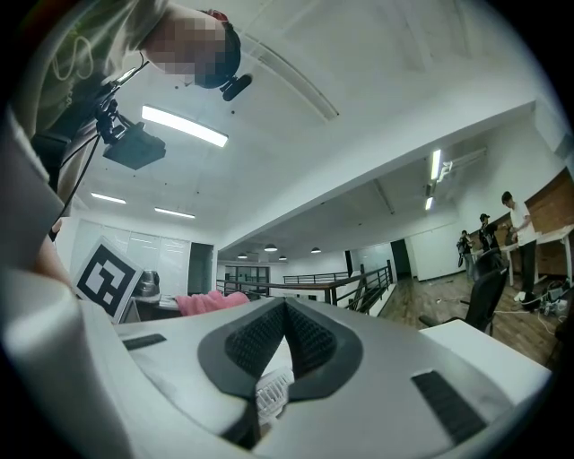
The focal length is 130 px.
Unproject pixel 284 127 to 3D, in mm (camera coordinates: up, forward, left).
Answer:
(1768, 2063, 35)

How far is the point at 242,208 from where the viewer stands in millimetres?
3658

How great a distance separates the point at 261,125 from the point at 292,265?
6.308 m

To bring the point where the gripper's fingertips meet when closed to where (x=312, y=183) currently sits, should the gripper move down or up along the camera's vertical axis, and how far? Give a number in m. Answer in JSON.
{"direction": "up", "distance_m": 0.690}

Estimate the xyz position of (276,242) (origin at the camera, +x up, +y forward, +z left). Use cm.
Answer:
(-77.7, 709.1, 53.2)

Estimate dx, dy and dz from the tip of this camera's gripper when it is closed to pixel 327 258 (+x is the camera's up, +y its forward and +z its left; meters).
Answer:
(-1.412, 6.068, -1.956)

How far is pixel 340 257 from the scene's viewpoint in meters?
5.773

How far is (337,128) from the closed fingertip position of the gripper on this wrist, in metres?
2.273

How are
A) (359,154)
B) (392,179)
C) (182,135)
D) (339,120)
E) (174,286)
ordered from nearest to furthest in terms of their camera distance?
(359,154), (339,120), (182,135), (392,179), (174,286)

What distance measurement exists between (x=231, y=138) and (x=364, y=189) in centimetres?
361.9

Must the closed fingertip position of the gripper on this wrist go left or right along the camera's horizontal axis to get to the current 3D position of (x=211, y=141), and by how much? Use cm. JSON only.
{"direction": "left", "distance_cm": 96.7}

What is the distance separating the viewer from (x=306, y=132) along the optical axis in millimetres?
2134

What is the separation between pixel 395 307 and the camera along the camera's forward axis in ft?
7.549

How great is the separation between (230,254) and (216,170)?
14.242ft

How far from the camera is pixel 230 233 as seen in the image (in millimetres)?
4118

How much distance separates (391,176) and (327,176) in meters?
2.720

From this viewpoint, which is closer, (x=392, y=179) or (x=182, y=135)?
(x=182, y=135)

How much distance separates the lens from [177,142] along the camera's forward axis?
2019 millimetres

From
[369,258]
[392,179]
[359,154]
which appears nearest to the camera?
[359,154]

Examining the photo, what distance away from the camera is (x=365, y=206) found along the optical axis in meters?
4.492

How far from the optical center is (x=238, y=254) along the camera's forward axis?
6430 millimetres

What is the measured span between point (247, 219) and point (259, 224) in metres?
0.661

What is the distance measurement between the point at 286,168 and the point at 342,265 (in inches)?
194.48

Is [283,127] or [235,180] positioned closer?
[283,127]

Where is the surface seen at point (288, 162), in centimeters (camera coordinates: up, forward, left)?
(122.7, 239.3, -3.0)

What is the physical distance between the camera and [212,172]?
3.014 metres

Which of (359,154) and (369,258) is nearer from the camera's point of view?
(359,154)
